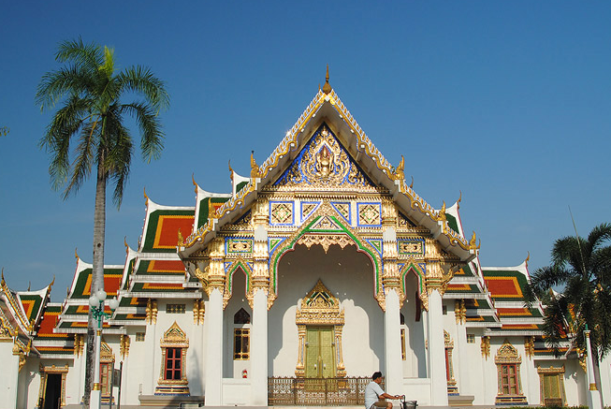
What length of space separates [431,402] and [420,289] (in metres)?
2.95

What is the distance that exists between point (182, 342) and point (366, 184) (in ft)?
29.0

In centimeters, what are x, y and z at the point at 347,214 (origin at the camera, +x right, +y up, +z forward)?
(115, -29, 1791)

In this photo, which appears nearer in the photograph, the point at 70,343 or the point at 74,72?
the point at 74,72

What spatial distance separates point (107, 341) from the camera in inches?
926

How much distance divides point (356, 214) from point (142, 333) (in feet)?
32.8

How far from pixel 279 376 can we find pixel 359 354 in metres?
2.57

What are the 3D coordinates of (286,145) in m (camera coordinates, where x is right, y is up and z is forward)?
(-0.51, 1.59, 17.69)

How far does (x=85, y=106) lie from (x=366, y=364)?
1081cm

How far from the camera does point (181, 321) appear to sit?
22586 mm

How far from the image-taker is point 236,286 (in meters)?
20.0

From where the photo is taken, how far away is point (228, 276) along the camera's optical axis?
17299 mm

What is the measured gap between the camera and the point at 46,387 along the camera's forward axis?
2625cm

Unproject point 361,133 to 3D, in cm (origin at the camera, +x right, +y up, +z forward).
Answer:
(153, 193, 1781)

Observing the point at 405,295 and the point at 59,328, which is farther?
the point at 59,328

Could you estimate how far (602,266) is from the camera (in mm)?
19465

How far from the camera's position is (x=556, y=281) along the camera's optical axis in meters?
20.2

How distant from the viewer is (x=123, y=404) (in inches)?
883

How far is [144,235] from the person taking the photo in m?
25.0

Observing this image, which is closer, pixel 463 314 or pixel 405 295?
pixel 405 295

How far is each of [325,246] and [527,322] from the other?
42.9ft
